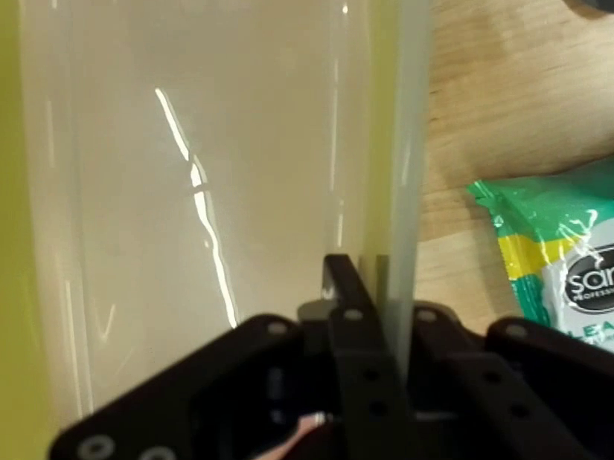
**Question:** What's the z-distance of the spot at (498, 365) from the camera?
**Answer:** approx. 4.1 in

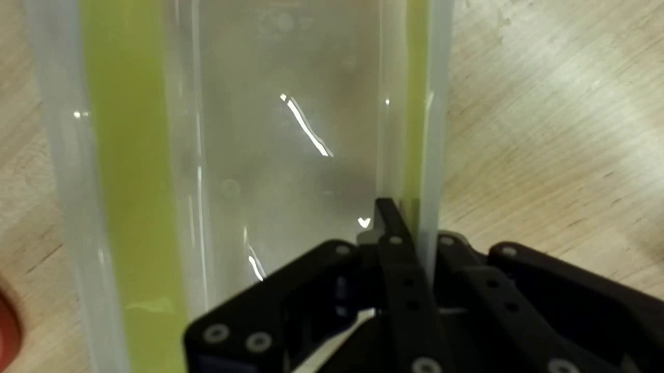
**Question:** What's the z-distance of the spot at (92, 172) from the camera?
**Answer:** approx. 7.6 in

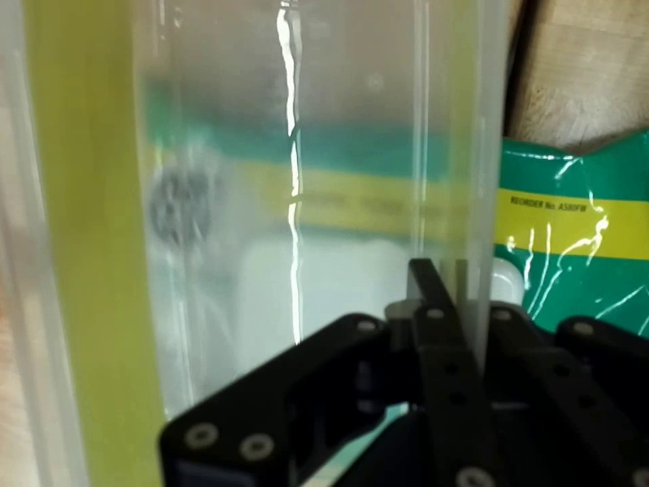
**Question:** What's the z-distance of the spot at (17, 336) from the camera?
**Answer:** approx. 10.6 in

